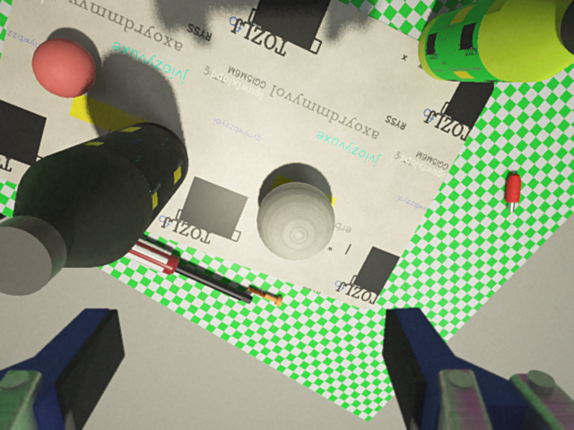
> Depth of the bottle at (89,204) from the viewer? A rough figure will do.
7 inches.
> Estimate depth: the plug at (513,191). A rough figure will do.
15 inches.
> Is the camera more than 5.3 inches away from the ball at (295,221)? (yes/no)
Yes.
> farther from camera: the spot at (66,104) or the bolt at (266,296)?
The bolt at (266,296).
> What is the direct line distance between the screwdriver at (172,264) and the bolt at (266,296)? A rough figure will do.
4 inches.
